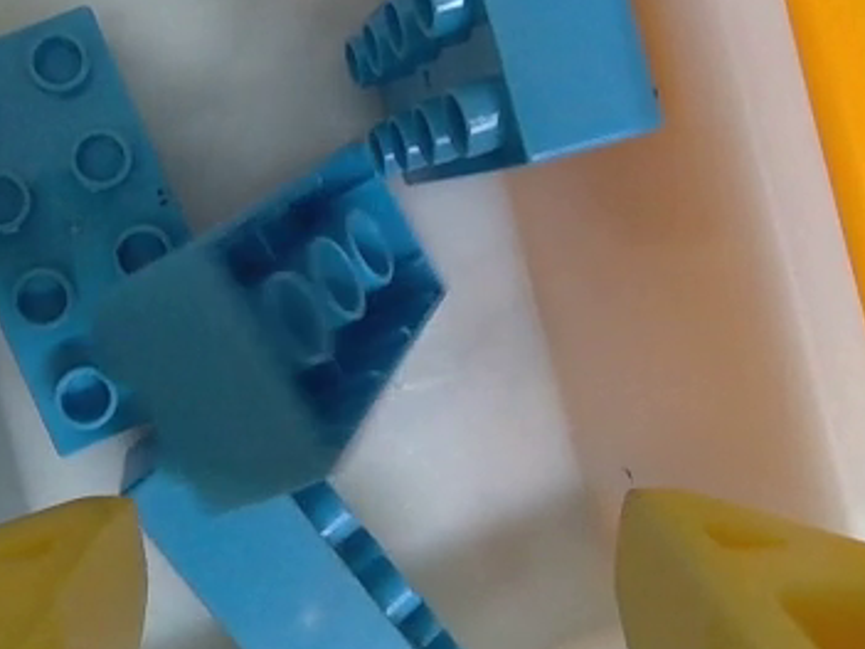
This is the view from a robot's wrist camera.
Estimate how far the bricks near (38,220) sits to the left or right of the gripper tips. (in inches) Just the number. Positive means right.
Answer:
-2.0
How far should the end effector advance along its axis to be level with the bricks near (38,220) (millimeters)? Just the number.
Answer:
60
